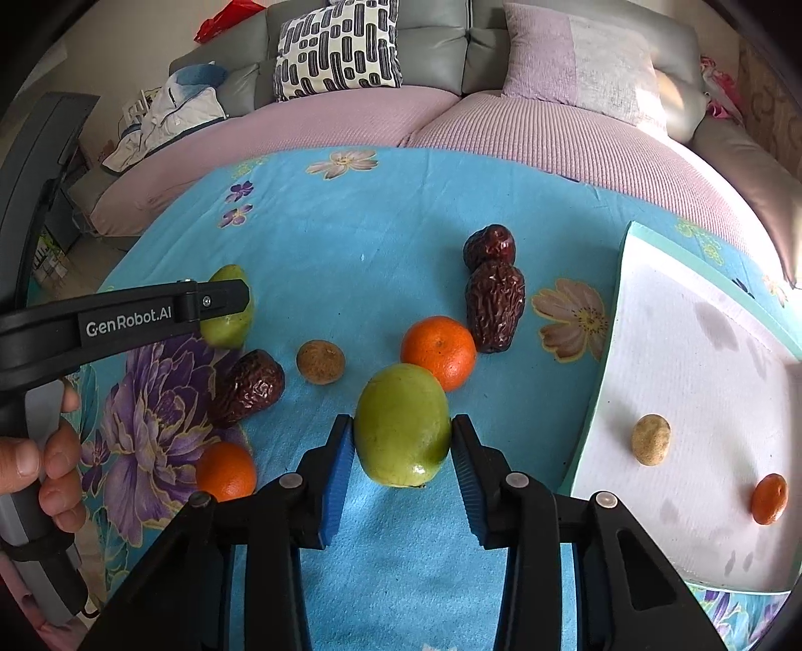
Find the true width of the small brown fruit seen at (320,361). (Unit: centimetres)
2.7 cm
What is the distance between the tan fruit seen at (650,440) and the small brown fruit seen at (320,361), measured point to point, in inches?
6.9 in
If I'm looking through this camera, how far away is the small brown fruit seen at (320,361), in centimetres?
15.8 cm
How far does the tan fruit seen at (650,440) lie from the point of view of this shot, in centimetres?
10.8 cm
